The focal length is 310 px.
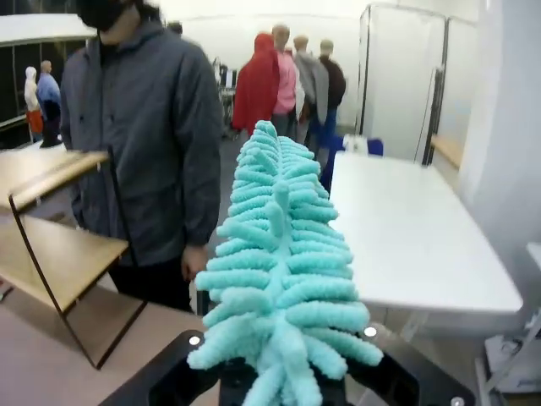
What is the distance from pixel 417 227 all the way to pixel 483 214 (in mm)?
540

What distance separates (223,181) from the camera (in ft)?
10.33

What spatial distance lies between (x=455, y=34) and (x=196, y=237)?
326.2 centimetres

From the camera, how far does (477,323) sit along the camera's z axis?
135.4 cm

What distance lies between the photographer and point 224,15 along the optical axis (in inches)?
159.52

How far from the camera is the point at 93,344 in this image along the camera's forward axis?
19.28 inches

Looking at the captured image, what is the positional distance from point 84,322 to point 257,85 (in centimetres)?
194.4

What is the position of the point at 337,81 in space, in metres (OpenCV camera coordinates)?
(0.717, -1.375, 2.995)

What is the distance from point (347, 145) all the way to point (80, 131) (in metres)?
1.91

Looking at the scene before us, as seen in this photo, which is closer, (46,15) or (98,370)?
(98,370)

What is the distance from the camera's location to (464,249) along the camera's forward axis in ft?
2.71

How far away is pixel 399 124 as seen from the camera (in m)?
3.14

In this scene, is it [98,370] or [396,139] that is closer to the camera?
[98,370]

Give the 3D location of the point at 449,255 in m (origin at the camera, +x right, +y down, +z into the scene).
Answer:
(0.539, 0.134, 0.801)

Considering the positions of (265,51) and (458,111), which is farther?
(458,111)

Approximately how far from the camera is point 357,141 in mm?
2250

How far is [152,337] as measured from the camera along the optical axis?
1.735 ft

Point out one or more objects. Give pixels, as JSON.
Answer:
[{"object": "fluffy teal duster", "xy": [279, 253]}]
